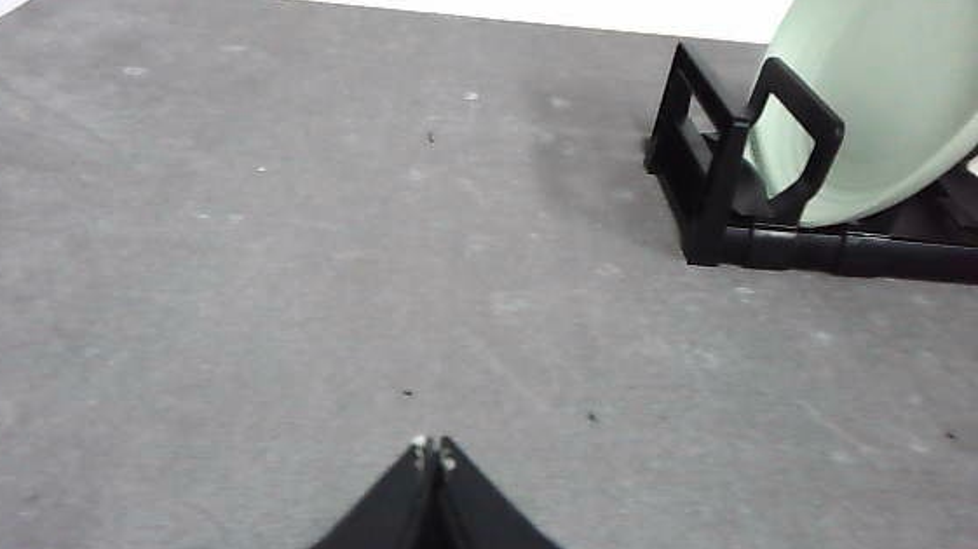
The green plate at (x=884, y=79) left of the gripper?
No.
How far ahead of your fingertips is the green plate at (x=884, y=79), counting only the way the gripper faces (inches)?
12.9 in.
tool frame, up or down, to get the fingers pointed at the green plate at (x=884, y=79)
Up.
